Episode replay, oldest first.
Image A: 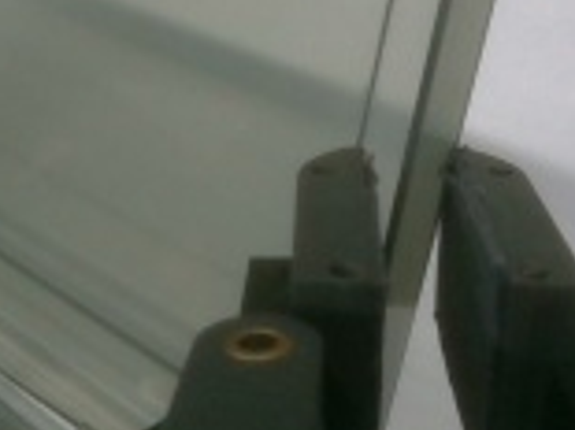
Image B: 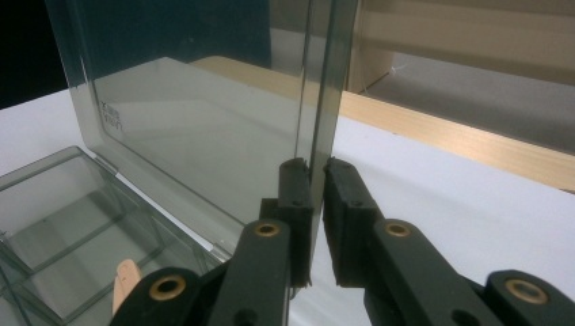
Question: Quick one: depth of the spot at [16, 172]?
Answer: about 193 millimetres

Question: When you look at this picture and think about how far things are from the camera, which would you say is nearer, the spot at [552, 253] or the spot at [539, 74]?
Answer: the spot at [552, 253]

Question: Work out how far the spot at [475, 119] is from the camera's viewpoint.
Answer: about 1527 millimetres

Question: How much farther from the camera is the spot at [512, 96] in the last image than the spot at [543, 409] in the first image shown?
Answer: 1651 millimetres

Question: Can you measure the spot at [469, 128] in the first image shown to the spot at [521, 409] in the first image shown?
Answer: about 112 millimetres

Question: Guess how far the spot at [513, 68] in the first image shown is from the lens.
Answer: about 181 millimetres

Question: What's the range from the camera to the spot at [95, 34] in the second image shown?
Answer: about 200 millimetres

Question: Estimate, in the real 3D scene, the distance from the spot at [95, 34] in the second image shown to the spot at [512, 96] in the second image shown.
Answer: about 2138 millimetres

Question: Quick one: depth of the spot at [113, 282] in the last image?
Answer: about 172 millimetres

